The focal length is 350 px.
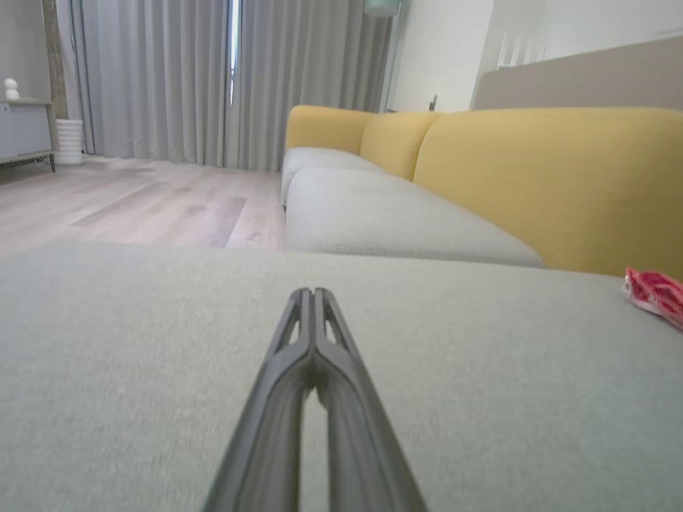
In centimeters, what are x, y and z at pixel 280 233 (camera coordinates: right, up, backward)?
(-31.2, 11.5, -176.6)

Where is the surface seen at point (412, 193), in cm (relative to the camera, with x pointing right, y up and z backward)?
(23.1, 20.5, -117.7)

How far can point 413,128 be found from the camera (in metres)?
1.817

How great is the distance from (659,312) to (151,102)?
3937 mm

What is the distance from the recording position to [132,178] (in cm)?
252.3

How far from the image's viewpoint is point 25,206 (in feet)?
5.284

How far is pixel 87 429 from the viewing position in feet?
0.601

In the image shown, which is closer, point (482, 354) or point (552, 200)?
point (482, 354)

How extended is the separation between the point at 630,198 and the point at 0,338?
0.976m

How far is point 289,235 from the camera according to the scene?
100.0 centimetres

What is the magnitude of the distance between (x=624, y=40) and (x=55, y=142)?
10.923 ft

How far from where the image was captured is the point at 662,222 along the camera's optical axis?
0.731 meters

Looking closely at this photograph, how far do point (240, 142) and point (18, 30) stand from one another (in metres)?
1.886

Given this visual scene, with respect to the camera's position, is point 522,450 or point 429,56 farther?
point 429,56

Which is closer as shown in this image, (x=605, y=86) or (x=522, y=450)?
(x=522, y=450)

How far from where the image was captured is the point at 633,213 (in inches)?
28.43

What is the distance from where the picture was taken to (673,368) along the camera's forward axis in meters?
0.339

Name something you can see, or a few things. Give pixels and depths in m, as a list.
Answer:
- curtains (161,79): 3.216 m
